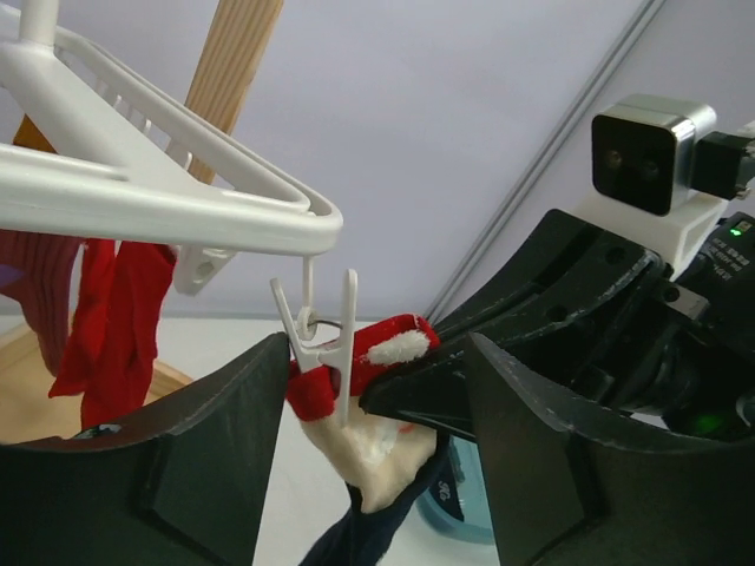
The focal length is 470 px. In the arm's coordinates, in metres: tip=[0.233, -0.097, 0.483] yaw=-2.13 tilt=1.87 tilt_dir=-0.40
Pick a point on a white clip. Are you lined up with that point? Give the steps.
White clip: at (334, 354)
Spot straight below the gripper: (343, 392)
Gap right in the image ~ -0.009 m
Gap up in the image ~ 0.003 m
Image right, in the arm's axes = (cos(yaw), sin(yaw)) = (cos(-2.13), sin(-2.13)) = (-0.531, -0.848)
Image up, in the arm's axes = (-sin(yaw), cos(yaw)) = (0.848, -0.531)
Move = gap right * image right + gap up * image up = -0.009 * (-0.531, -0.848) + 0.003 * (0.848, -0.531) = (0.007, 0.006) m
New position = tip + move = (0.233, -0.097) + (0.007, 0.006) = (0.240, -0.091) m
Length of the move = sqrt(0.007**2 + 0.006**2) = 0.009 m
Lined up (within 0.02 m)? 0.009 < 0.02, so yes
